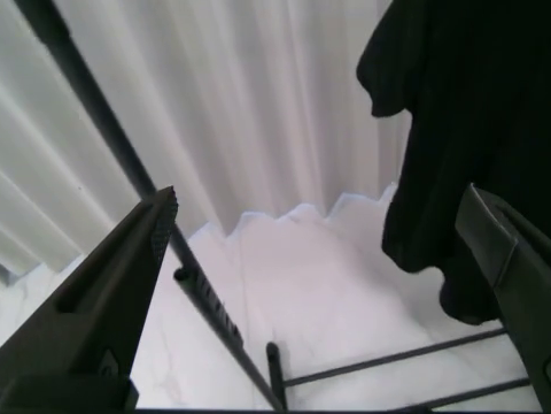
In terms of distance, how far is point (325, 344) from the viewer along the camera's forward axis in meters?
1.156

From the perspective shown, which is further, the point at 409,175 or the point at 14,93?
the point at 14,93

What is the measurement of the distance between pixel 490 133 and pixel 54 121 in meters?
1.123

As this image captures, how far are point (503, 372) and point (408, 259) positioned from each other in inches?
21.59

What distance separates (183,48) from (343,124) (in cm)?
58.5

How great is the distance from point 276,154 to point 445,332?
0.802 metres

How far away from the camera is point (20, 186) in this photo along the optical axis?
4.011ft

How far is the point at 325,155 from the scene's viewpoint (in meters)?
1.368

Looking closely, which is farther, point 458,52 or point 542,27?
point 458,52

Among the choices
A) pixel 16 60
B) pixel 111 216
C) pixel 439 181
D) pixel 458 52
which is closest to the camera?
pixel 458 52

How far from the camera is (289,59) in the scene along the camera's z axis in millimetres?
1095

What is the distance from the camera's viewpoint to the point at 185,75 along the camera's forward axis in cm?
108.2

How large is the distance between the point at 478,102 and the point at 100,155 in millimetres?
1114

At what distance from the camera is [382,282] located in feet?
4.119

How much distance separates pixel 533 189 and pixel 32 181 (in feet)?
4.440

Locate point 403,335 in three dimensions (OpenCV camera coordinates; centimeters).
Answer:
(39.0, 39.0, 112.4)

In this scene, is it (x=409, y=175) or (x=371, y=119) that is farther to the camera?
(x=371, y=119)

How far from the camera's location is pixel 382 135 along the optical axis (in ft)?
4.219

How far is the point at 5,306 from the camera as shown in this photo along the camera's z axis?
1459mm

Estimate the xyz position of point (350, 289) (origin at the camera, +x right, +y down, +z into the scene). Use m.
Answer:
(0.256, 0.278, 1.262)

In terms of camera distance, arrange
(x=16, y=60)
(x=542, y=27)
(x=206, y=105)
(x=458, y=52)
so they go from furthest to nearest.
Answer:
(x=206, y=105) > (x=16, y=60) > (x=458, y=52) > (x=542, y=27)

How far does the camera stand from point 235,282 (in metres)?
1.364

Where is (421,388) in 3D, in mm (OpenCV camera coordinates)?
(406, 501, 1019)
